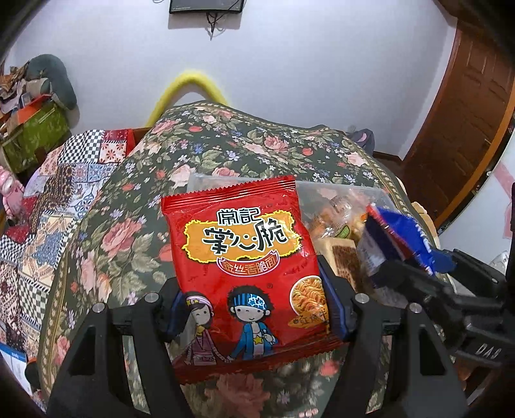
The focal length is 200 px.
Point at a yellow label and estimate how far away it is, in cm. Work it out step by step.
Position in the image: (233, 237)
Opposite edges: (186, 238), (293, 230)
Apparent size = sqrt((293 - 186)**2 + (238 - 230)**2) = 107 px
True size ~ 5.9 cm
Depth = focal length * true size / apparent size = 200 * 5.9 / 107 = 11.0 cm
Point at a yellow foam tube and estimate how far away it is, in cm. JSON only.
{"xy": [188, 77], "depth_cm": 95.4}
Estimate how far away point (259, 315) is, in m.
0.080
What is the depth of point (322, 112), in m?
1.318
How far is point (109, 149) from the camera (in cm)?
54.5
